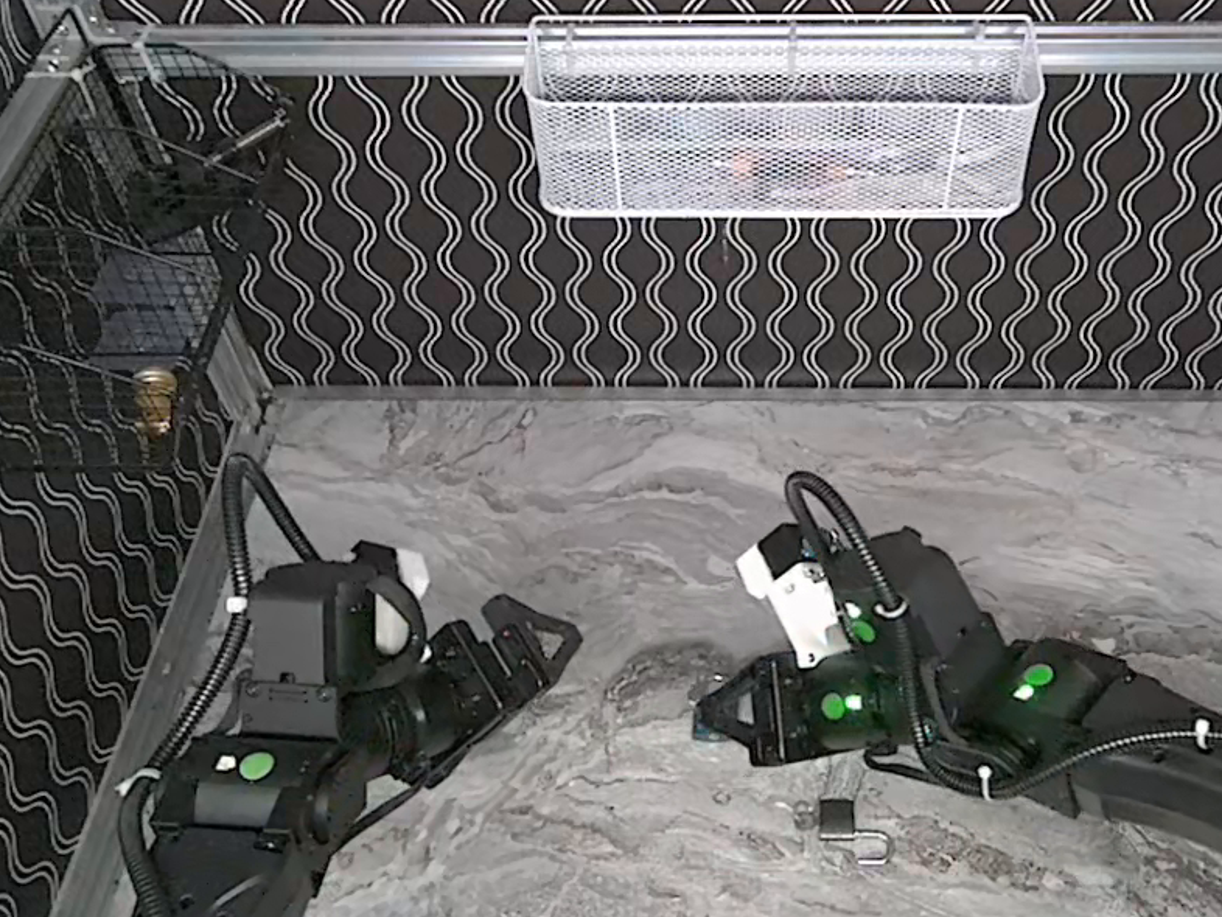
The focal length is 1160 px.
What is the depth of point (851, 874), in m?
0.90
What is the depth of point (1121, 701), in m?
0.58
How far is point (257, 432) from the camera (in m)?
1.23
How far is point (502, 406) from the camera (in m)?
1.22
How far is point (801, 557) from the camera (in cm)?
72.7
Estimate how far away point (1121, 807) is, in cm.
55.7
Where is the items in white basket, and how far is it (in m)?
(742, 165), 0.975 m
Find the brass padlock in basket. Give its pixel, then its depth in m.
(153, 387), 0.820 m
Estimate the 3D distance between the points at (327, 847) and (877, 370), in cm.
82.7
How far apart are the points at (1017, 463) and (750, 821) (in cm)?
47.0
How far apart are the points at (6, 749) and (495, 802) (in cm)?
36.1
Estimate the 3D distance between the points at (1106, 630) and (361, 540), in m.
0.66
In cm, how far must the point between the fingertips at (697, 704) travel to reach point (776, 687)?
10.9
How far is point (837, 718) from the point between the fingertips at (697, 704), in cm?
13.2
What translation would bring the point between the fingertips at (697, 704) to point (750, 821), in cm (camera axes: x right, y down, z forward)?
3.7, 11.8, 14.9
